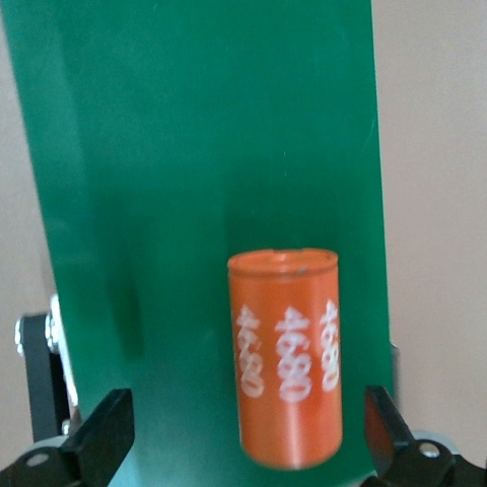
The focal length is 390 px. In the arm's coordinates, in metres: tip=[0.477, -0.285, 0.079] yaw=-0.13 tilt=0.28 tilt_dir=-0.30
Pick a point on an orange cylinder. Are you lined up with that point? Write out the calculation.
Orange cylinder: at (286, 358)
Where the gripper would land: (251, 396)
Offset right in the picture ≈ 0.009 m
Offset up in the picture ≈ 0.023 m
Picture right, in the arm's axes = (cos(yaw), sin(yaw)) = (cos(-0.13), sin(-0.13)) = (0.992, -0.130)
Picture up, in the arm's axes = (-sin(yaw), cos(yaw)) = (0.130, 0.992)
Move = offset right × picture right + offset up × picture up = 0.009 × (0.992, -0.130) + 0.023 × (0.130, 0.992) = (0.012, 0.022) m
Goal = tip + move = (0.477, -0.285) + (0.012, 0.022) = (0.489, -0.263) m
Length of the move = √(0.012² + 0.022²) = 0.025 m
Lined up (within 0.02 m)? 0.025 ≥ 0.02, so no
